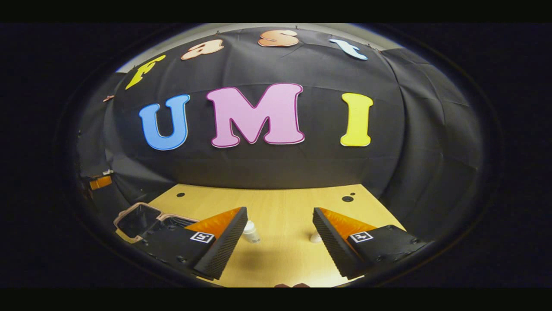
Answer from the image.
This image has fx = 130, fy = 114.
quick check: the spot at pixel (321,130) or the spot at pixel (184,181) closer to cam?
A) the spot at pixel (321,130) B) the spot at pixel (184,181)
A)
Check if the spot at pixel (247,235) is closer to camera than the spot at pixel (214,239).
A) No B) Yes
A)
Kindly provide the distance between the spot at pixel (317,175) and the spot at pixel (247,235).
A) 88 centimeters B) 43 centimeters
B)
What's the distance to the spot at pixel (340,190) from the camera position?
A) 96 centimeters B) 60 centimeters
B)
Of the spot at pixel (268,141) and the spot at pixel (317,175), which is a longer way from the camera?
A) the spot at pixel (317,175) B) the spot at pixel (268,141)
A)
